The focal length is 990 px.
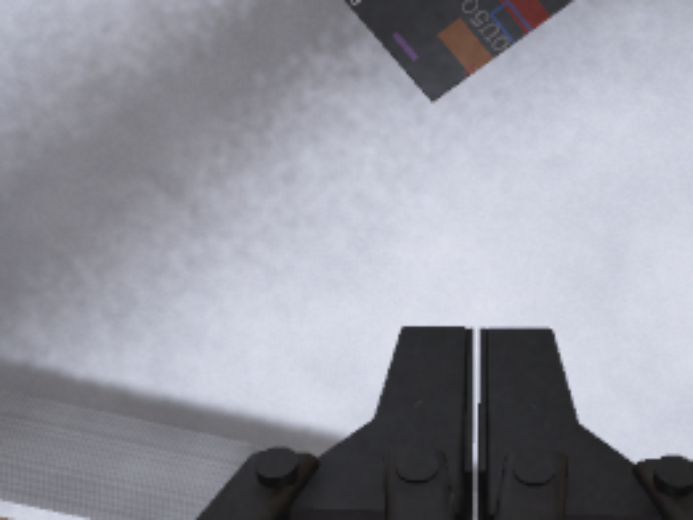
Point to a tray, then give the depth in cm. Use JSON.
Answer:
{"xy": [192, 123], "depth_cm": 24.2}

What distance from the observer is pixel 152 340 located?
10.96 inches

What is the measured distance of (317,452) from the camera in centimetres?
29.1

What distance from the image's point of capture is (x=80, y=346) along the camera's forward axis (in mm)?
283

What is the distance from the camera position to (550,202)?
0.238m

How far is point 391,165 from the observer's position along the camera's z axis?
239 millimetres
